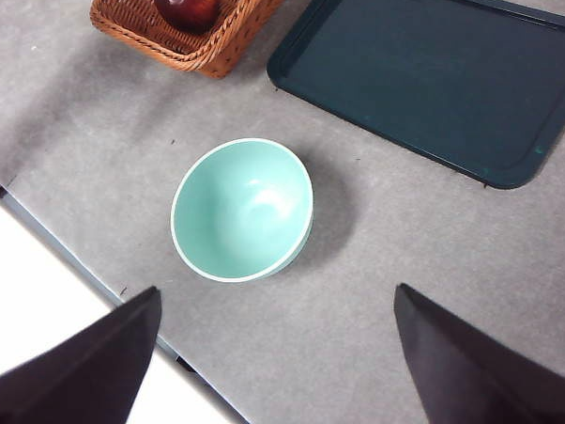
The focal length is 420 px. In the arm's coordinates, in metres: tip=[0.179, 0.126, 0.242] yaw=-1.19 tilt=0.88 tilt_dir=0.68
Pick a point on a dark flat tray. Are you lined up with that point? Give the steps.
Dark flat tray: pixel (431, 66)
Where the gripper would land if it went straight down: (377, 364)
Gap right in the picture ~ 0.073 m
Gap up in the picture ~ 0.248 m
Picture right, in the arm's axes = (cos(yaw), sin(yaw)) = (cos(-1.19), sin(-1.19)) = (0.372, -0.928)
Picture up, in the arm's axes = (-sin(yaw), cos(yaw)) = (0.928, 0.372)
Move = gap right * picture right + gap up * picture up = 0.073 * (0.372, -0.928) + 0.248 * (0.928, 0.372) = (0.257, 0.025) m
Target = tip + move = (0.179, 0.126) + (0.257, 0.025) = (0.436, 0.151) m
Distance to move = sqrt(0.257**2 + 0.025**2) = 0.258 m
Lined up (within 0.02 m)? 0.258 >= 0.02, so no
